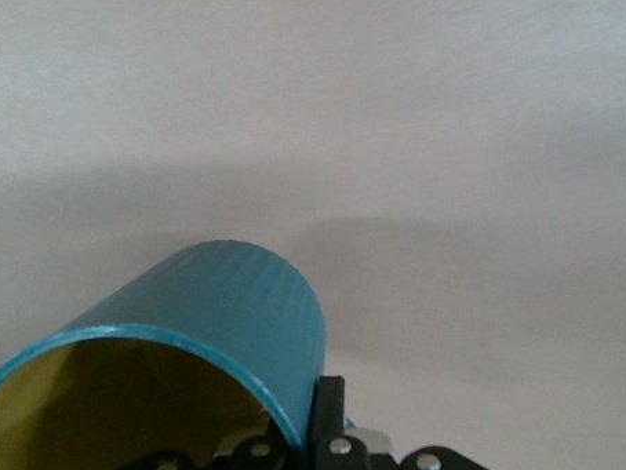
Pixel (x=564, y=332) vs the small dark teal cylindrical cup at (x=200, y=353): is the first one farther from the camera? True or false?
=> True
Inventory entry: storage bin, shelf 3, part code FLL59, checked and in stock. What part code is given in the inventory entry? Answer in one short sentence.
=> The part code is FLL59.
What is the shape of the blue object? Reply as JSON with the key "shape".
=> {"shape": "cylinder"}
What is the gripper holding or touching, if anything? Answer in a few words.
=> The wall of a blue cup
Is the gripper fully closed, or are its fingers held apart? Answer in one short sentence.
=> The gripper is partly open, with its fingers held apart.
